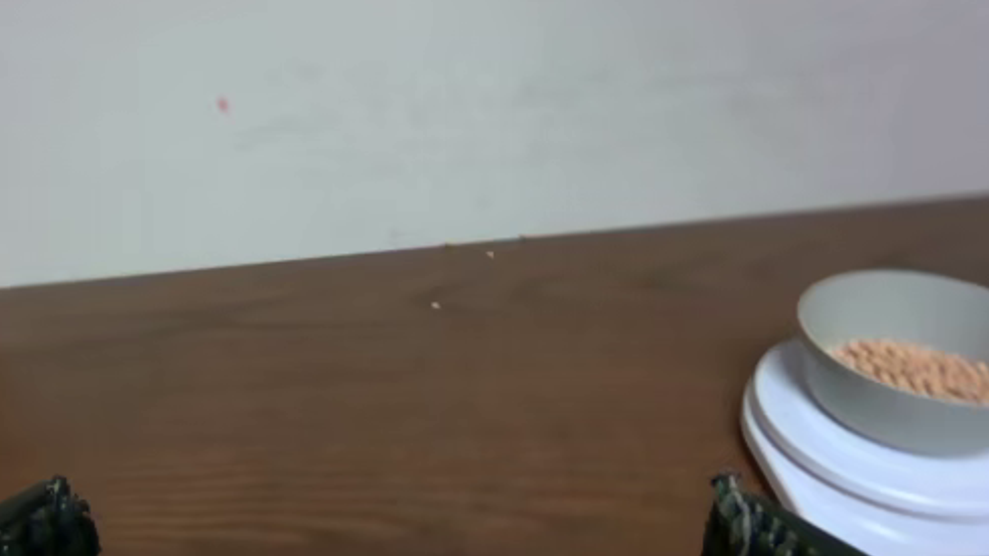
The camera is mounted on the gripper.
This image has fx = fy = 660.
gripper has to go right for the bowl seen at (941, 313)?
yes
sideways move needed to align with the scale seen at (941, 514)?
right by 10.0 inches
what's the forward distance to the scale from the fingertips along the approach axis
6.2 inches
